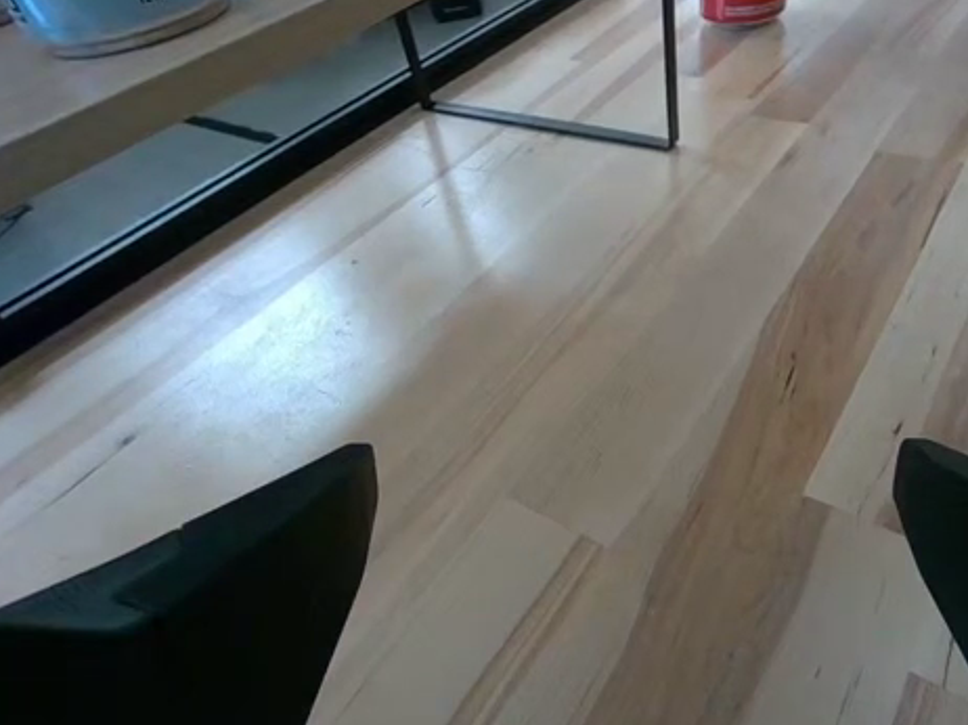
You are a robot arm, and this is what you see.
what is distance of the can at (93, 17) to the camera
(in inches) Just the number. 6.7
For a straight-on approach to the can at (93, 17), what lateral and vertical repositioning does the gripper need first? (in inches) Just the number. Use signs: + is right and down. (-5.2, -3.1)
